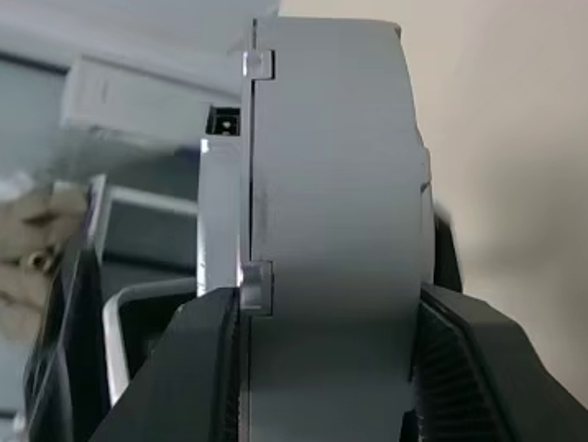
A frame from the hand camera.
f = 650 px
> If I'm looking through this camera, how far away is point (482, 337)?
76 millimeters
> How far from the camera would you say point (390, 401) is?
95 millimeters
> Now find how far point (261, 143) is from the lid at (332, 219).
15 millimeters
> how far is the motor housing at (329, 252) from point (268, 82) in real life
28 millimeters
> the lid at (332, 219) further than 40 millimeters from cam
yes
